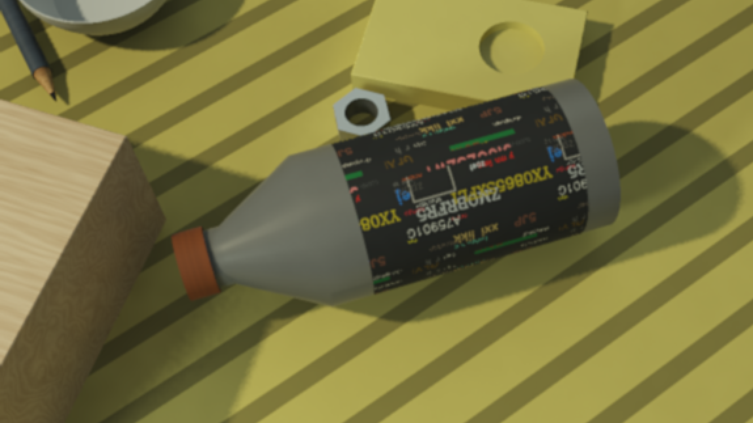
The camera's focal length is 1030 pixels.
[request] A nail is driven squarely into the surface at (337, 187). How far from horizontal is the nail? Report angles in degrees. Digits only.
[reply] 86
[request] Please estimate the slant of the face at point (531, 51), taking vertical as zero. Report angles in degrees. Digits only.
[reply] 90
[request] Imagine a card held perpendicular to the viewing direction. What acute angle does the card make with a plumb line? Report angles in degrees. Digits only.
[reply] 62
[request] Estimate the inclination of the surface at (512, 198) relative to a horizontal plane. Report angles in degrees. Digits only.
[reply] 45
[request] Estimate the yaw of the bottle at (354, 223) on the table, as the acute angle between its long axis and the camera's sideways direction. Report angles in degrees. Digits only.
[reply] 17
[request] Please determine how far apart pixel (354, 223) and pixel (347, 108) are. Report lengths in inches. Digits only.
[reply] 4
